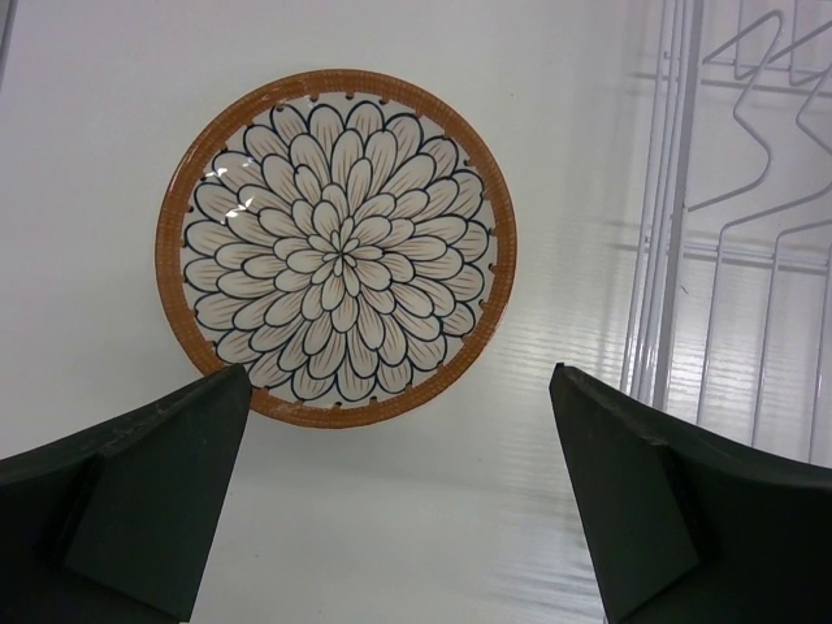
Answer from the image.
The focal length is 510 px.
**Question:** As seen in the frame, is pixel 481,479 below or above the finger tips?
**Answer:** below

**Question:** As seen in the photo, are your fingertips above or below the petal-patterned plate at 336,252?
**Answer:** below

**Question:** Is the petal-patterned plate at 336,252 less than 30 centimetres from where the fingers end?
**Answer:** yes

